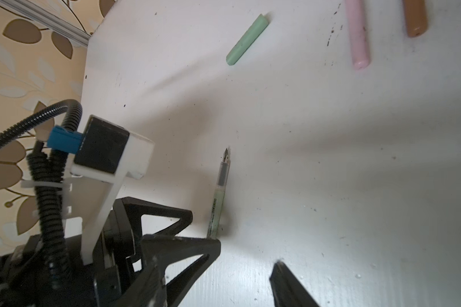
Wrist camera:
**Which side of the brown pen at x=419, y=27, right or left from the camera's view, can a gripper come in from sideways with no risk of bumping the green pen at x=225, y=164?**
right

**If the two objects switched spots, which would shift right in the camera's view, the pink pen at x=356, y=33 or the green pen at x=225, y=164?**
the green pen

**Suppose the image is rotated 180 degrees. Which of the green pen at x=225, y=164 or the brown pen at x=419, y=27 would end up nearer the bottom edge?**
the brown pen

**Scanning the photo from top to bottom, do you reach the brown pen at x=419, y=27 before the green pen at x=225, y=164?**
yes

